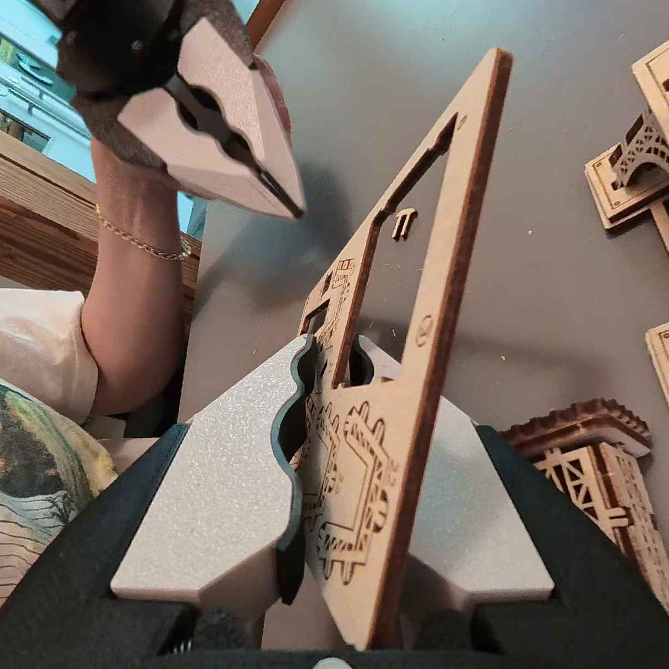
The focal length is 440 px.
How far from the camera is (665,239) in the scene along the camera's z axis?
0.367 ft

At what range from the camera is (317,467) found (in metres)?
0.098

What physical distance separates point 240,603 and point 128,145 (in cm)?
21.7

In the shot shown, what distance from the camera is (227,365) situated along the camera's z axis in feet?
0.976

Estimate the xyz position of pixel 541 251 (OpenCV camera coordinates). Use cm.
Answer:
(6.5, -2.4, 14.3)

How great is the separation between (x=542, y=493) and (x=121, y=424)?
19.44 inches

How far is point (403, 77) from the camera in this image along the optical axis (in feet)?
0.876

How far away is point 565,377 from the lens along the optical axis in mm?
119

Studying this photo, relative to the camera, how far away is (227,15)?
0.707ft

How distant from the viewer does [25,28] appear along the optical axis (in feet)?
13.847

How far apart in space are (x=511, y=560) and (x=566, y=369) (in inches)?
2.75

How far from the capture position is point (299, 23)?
0.508 meters

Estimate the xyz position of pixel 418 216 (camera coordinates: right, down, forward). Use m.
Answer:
(0.037, -0.049, 0.201)

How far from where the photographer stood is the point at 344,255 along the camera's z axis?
147 millimetres

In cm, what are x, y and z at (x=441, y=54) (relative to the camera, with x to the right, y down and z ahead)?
(5.5, -14.0, 24.4)

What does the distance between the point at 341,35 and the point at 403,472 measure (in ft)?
1.348
